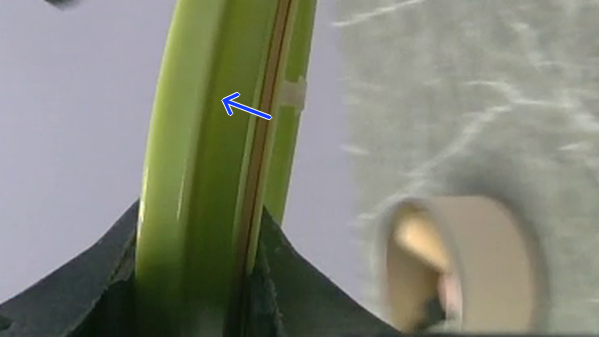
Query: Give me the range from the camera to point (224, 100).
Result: That's 10.0 centimeters.
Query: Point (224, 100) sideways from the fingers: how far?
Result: Best guess: 0.5 centimeters to the right.
